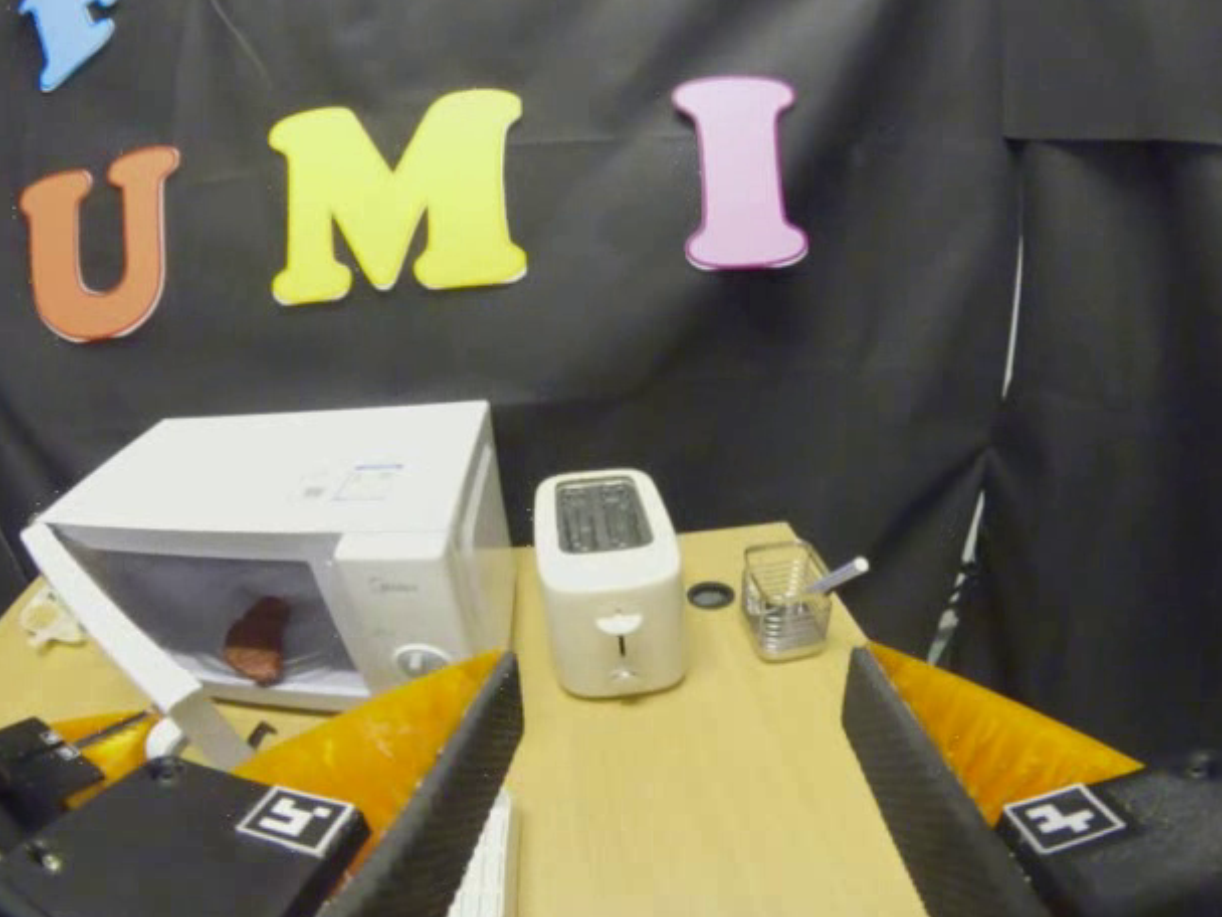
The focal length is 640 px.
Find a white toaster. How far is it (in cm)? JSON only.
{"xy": [603, 523], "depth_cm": 61.0}
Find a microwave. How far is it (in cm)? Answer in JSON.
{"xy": [318, 509], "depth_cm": 43.8}
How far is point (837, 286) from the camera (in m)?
0.881
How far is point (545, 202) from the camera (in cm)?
79.9
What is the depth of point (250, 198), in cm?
70.9
